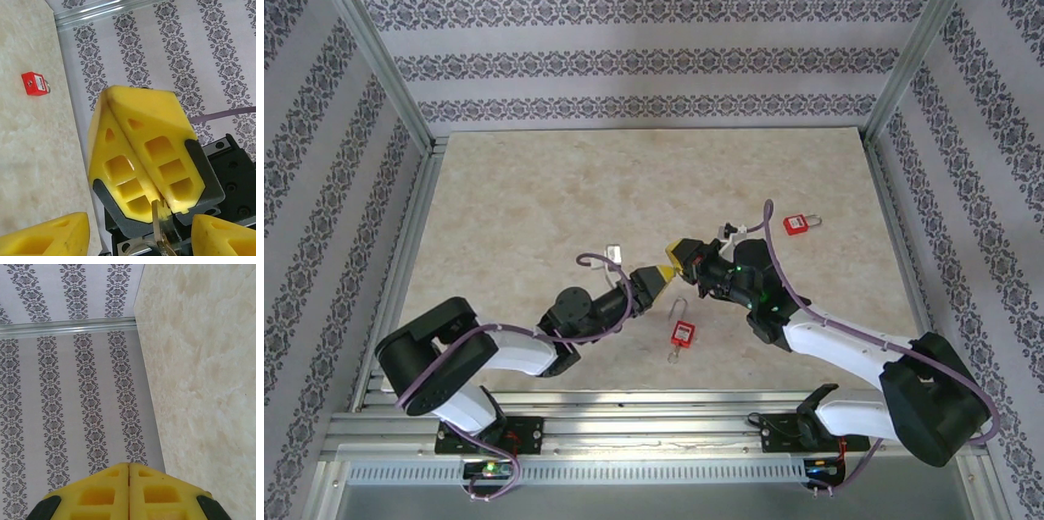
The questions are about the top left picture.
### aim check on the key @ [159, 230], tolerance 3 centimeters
Yep

